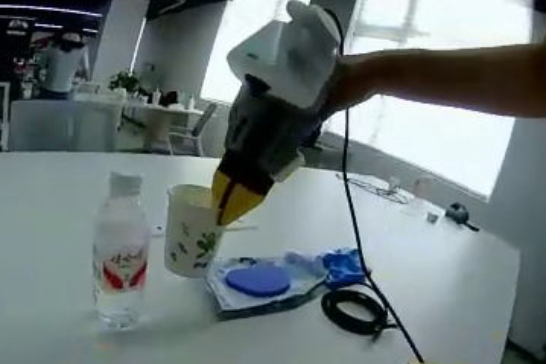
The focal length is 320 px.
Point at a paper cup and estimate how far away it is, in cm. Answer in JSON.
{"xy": [187, 230], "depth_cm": 29.5}
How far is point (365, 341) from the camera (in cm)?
42.3
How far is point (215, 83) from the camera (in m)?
4.31
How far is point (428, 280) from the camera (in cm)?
69.2
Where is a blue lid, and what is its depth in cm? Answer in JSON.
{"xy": [257, 279], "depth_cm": 48.6}
